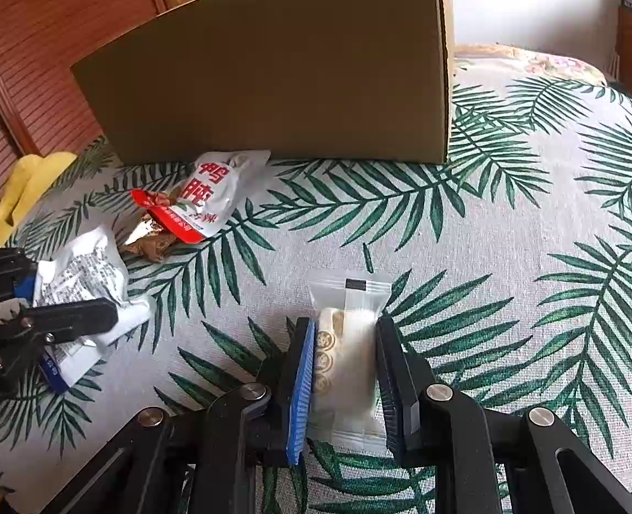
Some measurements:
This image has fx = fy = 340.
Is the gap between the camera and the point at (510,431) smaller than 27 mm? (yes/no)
No.
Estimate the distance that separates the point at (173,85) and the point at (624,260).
Best guess: 287 mm.
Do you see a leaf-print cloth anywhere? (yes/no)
Yes.
